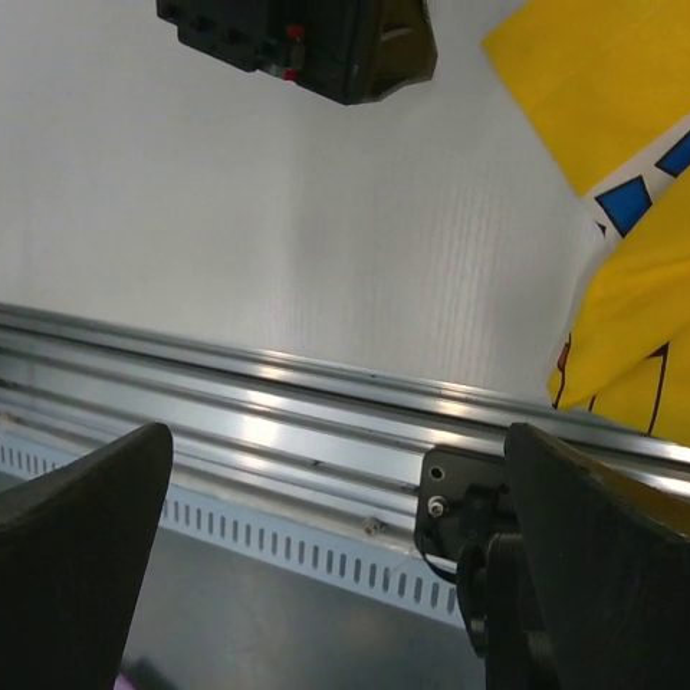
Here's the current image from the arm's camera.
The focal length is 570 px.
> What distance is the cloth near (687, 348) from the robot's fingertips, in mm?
214 mm
